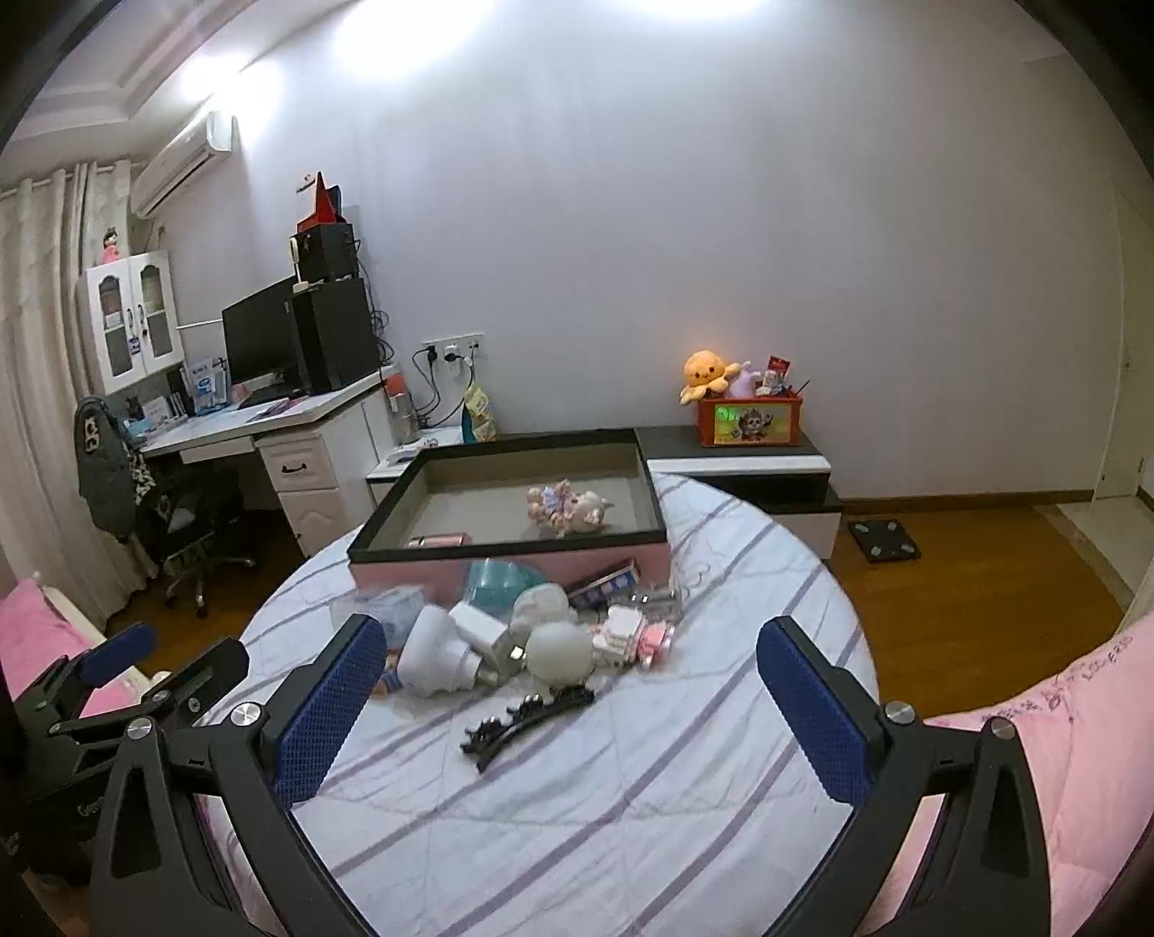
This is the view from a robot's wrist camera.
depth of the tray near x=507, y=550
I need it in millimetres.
349mm, roughly.

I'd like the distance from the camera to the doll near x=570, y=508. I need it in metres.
Its depth is about 0.430m.

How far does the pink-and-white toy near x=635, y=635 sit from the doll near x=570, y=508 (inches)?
It's about 6.5in.

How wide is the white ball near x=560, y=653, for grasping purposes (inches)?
About 1.9in.

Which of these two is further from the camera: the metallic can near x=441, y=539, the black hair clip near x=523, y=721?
That would be the metallic can.

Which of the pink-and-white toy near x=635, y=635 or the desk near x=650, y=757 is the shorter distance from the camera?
the desk

